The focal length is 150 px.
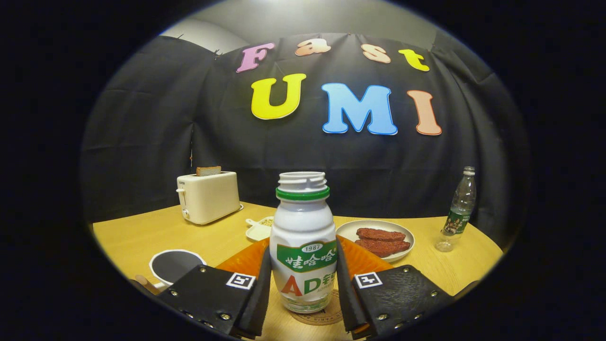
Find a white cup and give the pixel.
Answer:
(173,266)

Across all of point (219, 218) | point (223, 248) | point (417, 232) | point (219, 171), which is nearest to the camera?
point (223, 248)

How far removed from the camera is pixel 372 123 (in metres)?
0.632

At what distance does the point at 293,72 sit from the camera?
27.90 inches

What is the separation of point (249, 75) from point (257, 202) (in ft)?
3.194

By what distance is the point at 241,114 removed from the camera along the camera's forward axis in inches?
32.40

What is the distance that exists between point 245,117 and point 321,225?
91.8cm

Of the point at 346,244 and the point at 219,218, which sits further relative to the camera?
the point at 219,218

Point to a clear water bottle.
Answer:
(459, 208)

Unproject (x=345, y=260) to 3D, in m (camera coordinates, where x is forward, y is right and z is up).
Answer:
(0.097, 0.029, -0.071)

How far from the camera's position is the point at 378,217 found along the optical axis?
2.169ft

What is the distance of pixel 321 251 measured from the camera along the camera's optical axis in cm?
10.1

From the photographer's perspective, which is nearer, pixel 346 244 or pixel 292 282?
pixel 292 282

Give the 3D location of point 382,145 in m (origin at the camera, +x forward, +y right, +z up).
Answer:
(0.631, 0.339, 0.159)

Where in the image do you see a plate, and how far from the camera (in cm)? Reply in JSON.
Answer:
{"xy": [348, 230], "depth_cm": 36.8}

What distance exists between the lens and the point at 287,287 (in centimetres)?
10.1

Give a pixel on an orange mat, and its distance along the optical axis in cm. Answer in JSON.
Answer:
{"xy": [241, 261], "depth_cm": 9.1}

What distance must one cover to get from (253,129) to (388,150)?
2.332ft

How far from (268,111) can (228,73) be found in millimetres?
682

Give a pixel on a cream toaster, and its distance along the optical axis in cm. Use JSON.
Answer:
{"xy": [208, 196], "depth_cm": 43.0}

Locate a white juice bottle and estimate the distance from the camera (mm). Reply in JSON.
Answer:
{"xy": [303, 237], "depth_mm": 99}

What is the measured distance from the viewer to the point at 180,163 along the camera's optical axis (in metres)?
0.908

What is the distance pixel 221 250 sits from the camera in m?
0.278
